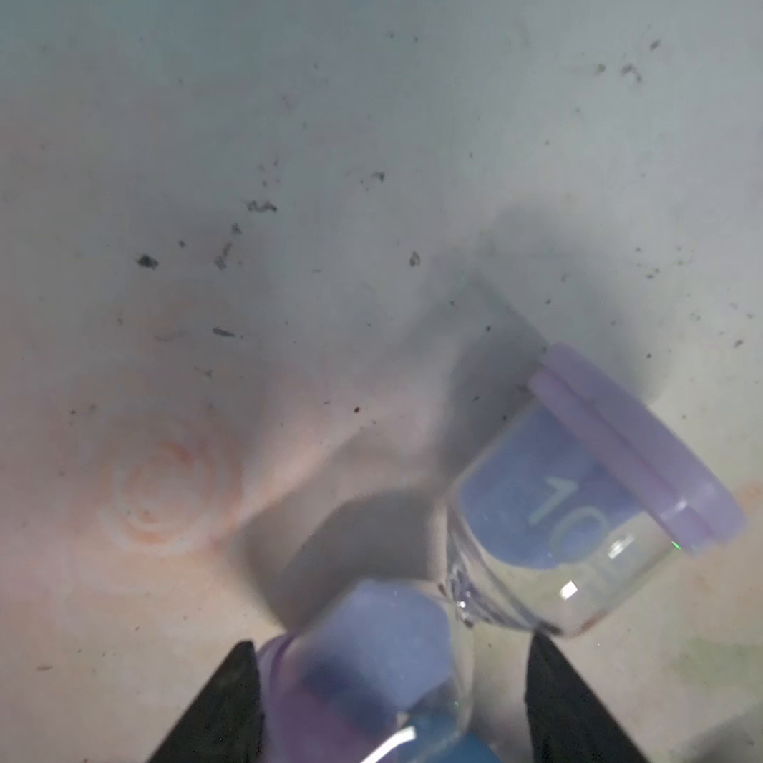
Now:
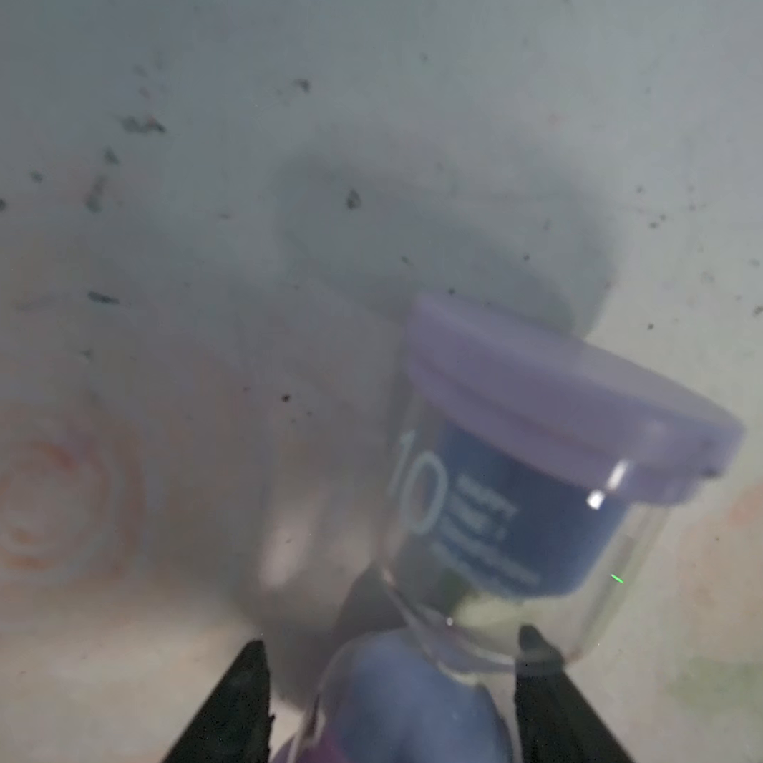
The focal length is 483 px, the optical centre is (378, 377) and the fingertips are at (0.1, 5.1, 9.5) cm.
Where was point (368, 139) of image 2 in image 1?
[427, 215]
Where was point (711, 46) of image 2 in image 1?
[693, 141]
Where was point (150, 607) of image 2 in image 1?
[241, 577]
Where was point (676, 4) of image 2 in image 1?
[665, 111]
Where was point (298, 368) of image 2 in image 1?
[367, 386]
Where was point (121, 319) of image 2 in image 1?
[235, 348]
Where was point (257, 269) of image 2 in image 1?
[339, 311]
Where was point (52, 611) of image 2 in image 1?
[164, 578]
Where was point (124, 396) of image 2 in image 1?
[233, 406]
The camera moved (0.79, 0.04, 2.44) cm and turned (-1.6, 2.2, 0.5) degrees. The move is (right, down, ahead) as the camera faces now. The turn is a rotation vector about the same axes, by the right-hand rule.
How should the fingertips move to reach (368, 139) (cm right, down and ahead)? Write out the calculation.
Match in image 1: (427, 215)
Lens distortion: small
Corrected for the turn = (427, 215) rotated by (1.6, -2.2, -0.5) degrees = (407, 200)
Shift in y = 200 - 139 = 61 px
Pixels from centre = 200 - 377 = -177 px
Depth = (focal length * move down - pixels from centre * move ahead) / shift = (483 * 0.04 - (-177) * 2.44) / 61 = (19.32 - (-431.88)) / 61 = 451.2 / 61 = 7.4 cm
Right of the camera ≈ -0.2 cm
Down from the camera ≈ -3.4 cm
From the fingertips = (right, down, depth) - fingertips = (-0.2, -3.4, 7.4) - (0.1, 5.1, 9.5) = (-0.3, -8.5, -2.1) cm
If I closed now, would that point be between the fingertips? no
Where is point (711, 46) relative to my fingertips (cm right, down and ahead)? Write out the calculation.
Match in image 1: (693, 141)
Lens distortion: small
Corrected for the turn = (693, 141) rotated by (1.6, -2.2, -0.5) degrees = (669, 127)
Shift in y = 127 - 46 = 81 px
Pixels from centre = 127 - 377 = -250 px
Depth = (focal length * move down - pixels from centre * move ahead) / shift = (483 * 0.04 - (-250) * 2.44) / 81 = (19.32 - (-610)) / 81 = 629.32 / 81 = 7.8 cm
Right of the camera ≈ 5.4 cm
Down from the camera ≈ -5.0 cm
From the fingertips = (right, down, depth) - fingertips = (5.4, -5.0, 7.8) - (0.1, 5.1, 9.5) = (5.3, -10.1, -1.7) cm
If I closed now, would that point be between the fingertips? no
